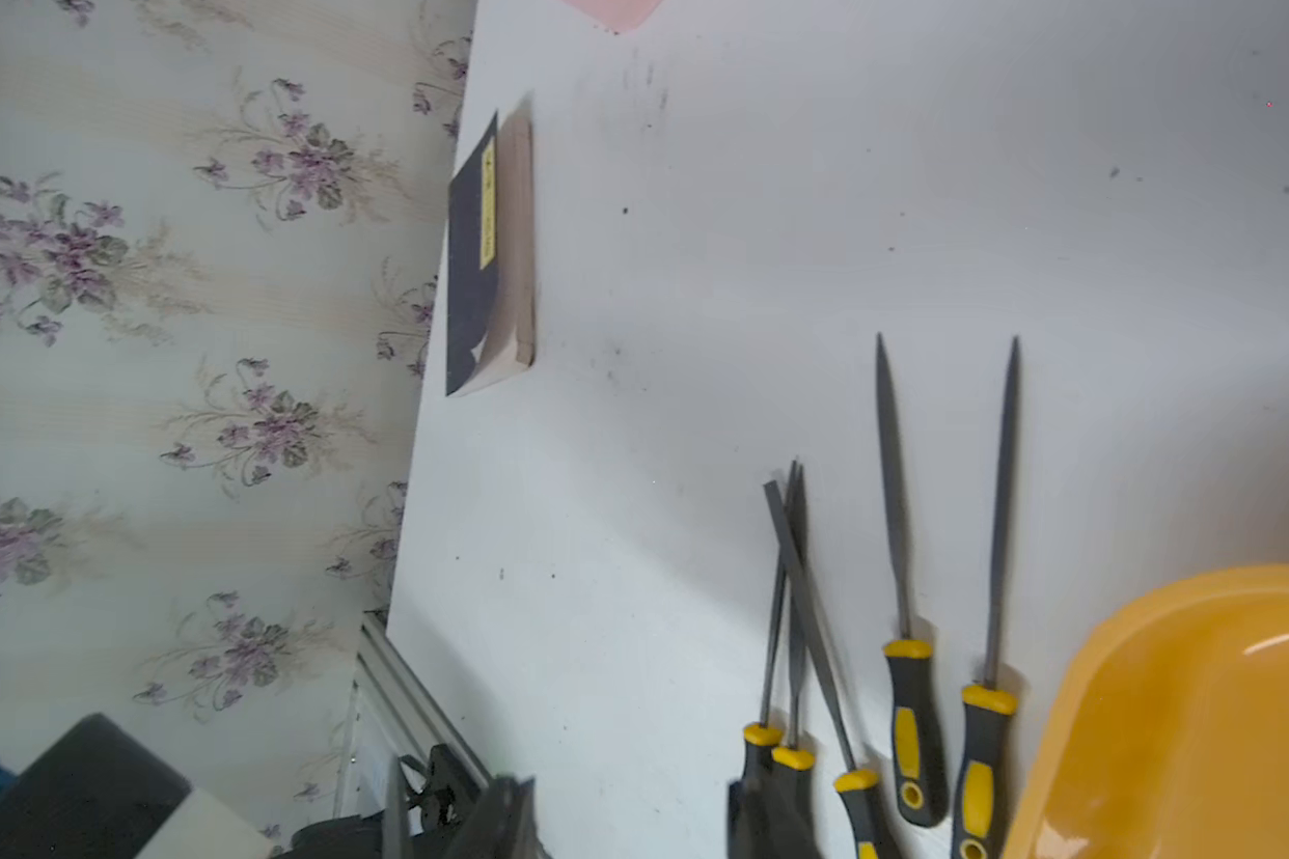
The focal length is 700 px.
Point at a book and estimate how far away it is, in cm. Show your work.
Position in the image: (492, 255)
Edges: (489, 123), (489, 385)
Apparent size = 385 - 123 = 262 px
Physical size: about 19.0 cm
Depth = focal length * physical size / apparent size = 700 * 19.0 / 262 = 50.8 cm
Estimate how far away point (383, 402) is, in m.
0.711
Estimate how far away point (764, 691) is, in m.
0.319
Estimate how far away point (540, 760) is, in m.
0.463
